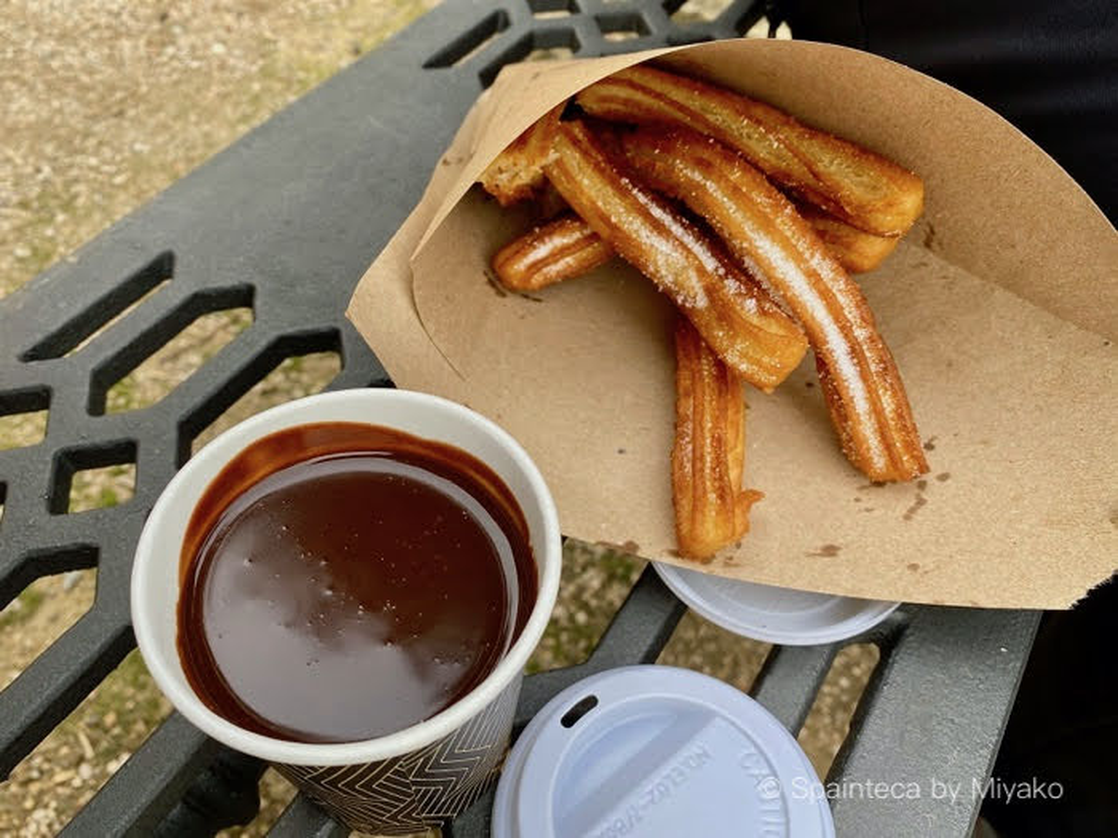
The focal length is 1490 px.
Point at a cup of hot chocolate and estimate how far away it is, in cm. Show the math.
Position in the image: (355, 597)
Opposite edges: (301, 399), (419, 830)
Apparent span = √((419 - 301)² + (830 - 399)²) = 447 px
True span ≈ 9.2 cm
Distance = focal length · true span / apparent span = 1490 · 9.2 / 447 = 30.7 cm
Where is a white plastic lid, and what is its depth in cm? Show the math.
Position in the image: (657, 765)
Opposite edges: (507, 762), (813, 771)
Apparent span = √((813 - 507)² + (771 - 762)²) = 306 px
True span ≈ 6.9 cm
Distance = focal length · true span / apparent span = 1490 · 6.9 / 306 = 33.6 cm
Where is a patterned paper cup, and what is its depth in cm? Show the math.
Position in the image: (400, 757)
Opposite edges: (291, 403), (425, 827)
Apparent span = √((425 - 291)² + (827 - 403)²) = 445 px
True span ≈ 9.1 cm
Distance = focal length · true span / apparent span = 1490 · 9.1 / 445 = 30.5 cm
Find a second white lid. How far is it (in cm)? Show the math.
Position in the image: (775, 610)
Opposite edges: (657, 572), (877, 623)
Apparent span = √((877 - 657)² + (623 - 572)²) = 226 px
True span ≈ 5.7 cm
Distance = focal length · true span / apparent span = 1490 · 5.7 / 226 = 37.6 cm
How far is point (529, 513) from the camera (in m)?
0.313
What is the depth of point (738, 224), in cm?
39.1
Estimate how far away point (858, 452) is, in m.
0.379
